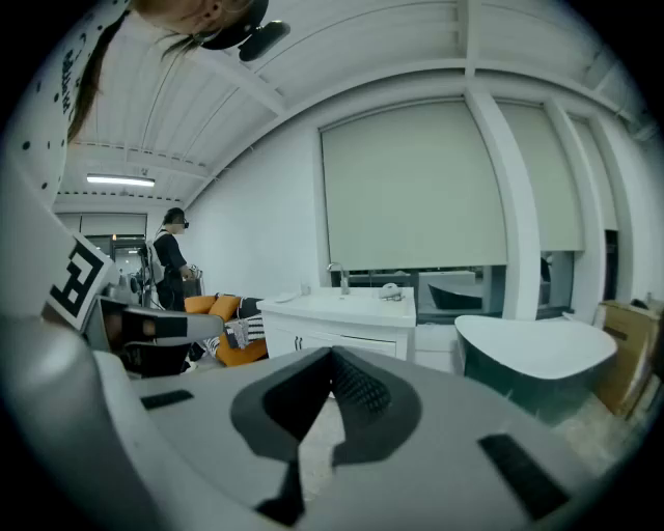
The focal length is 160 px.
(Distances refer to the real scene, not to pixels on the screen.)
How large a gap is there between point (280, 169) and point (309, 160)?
38.2 cm

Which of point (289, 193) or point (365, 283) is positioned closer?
point (289, 193)

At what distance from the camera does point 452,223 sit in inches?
40.43

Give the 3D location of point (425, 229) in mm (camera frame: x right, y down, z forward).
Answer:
(728, -284, 1124)

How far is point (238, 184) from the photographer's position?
185.2 centimetres

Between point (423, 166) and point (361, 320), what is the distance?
1.304 m

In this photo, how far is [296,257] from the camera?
1.470 metres

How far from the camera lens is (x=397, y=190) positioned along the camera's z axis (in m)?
1.186

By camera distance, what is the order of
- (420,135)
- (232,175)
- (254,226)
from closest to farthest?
(420,135) < (254,226) < (232,175)

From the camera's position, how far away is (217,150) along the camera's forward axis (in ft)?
5.499

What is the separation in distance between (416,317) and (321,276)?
0.967 m

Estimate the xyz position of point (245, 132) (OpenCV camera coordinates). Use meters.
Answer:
(-1.149, -1.717, 1.477)

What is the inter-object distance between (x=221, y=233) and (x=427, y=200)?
106.53 inches

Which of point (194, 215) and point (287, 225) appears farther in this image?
point (194, 215)

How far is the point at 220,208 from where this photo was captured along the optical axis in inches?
82.37

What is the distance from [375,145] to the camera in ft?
3.999

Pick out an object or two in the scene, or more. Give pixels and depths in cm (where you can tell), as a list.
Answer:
- white bathtub (534, 359)
- person (171, 263)
- cabinet (337, 328): 80.2 cm
- orange sofa (224, 311): 173.9 cm

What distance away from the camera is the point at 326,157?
143.9cm
